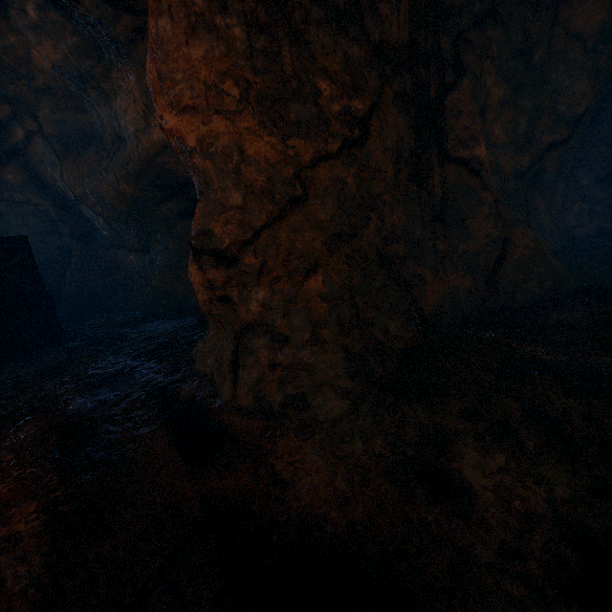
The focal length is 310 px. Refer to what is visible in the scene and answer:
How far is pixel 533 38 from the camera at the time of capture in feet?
13.2

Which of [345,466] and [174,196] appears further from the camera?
[174,196]

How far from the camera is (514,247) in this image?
149 inches

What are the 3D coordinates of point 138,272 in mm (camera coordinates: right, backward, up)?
(-3507, -6395, 709)

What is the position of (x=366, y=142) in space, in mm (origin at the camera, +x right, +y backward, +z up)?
(534, -2691, 1442)

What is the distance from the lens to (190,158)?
2559 mm

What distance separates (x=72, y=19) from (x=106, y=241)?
4044 millimetres

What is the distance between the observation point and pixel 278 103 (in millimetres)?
2342

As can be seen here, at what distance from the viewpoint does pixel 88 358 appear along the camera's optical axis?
401 centimetres

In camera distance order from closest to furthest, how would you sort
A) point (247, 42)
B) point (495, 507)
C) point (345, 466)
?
point (495, 507) → point (345, 466) → point (247, 42)

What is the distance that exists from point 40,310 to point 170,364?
2778 mm

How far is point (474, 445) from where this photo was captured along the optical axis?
156cm

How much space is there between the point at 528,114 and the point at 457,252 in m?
3.08

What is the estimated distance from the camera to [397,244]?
337 centimetres

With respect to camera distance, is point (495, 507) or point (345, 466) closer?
point (495, 507)

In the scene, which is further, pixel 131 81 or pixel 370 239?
pixel 131 81

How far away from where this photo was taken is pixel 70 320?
21.6 feet

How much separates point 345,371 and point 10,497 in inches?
85.8

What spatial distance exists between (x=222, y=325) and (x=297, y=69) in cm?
216

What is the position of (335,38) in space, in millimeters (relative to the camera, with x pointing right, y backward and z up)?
(239, -2508, 2190)

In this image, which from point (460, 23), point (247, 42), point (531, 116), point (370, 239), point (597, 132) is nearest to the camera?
point (247, 42)

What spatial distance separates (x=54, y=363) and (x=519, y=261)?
19.6 ft

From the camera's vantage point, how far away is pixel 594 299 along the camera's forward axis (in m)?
3.41
